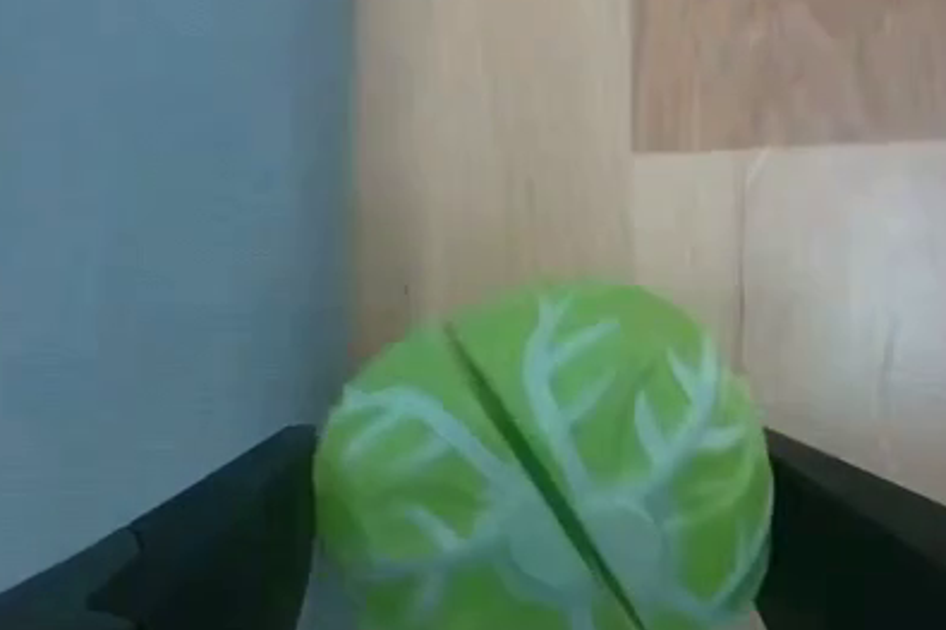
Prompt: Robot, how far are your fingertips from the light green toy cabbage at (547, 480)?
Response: 3.1 centimetres

